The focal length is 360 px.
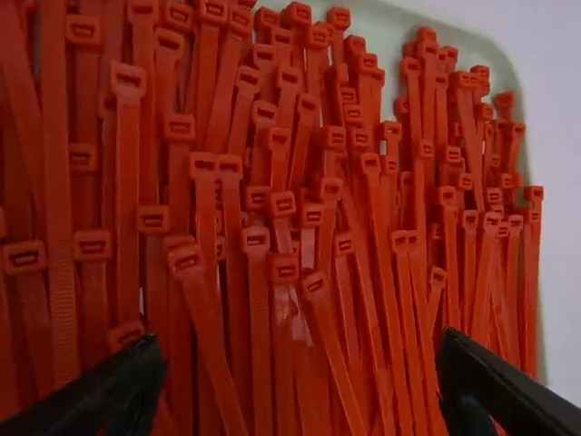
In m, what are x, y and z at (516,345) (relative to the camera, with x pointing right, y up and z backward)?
(0.115, -0.065, -0.185)

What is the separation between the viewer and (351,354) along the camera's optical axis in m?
0.134

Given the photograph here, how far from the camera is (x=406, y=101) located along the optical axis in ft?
0.542

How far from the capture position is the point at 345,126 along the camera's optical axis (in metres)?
0.145

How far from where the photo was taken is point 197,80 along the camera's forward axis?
11.6 centimetres

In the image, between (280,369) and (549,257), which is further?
(549,257)

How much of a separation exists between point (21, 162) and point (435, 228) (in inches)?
6.00

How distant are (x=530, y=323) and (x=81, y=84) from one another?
0.229m

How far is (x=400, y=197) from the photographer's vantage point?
0.155 meters

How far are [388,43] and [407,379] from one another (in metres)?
0.153

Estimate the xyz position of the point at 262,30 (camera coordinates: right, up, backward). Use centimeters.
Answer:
(-1.4, 7.4, -13.7)

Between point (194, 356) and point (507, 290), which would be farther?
point (507, 290)

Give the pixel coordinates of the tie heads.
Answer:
(283,209)

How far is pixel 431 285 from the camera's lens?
0.155m

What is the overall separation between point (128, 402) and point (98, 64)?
0.093 metres

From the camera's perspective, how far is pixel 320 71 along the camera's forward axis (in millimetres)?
145

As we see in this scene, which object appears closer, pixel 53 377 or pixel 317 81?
pixel 53 377

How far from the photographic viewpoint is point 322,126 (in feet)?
0.475
